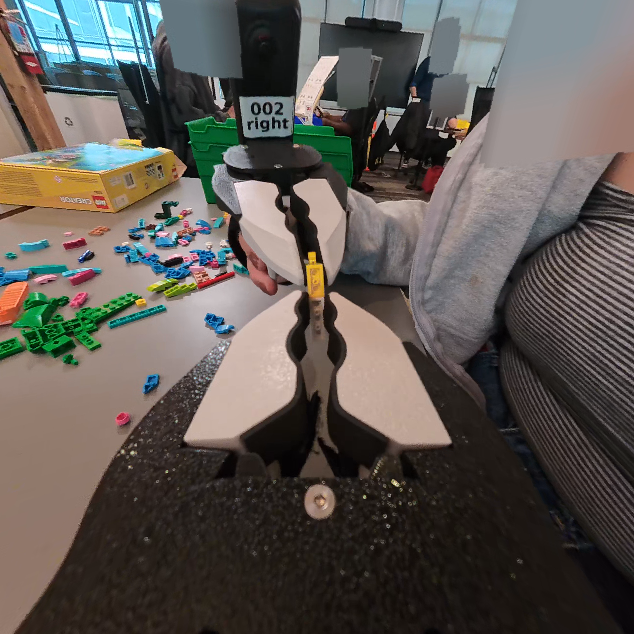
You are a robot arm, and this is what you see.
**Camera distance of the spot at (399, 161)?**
4.799 meters

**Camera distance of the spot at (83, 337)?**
0.223 meters

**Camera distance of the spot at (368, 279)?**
0.333 meters

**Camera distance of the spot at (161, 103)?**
1.536 meters

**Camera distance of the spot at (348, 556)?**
0.043 meters

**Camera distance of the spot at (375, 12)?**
4.543 meters

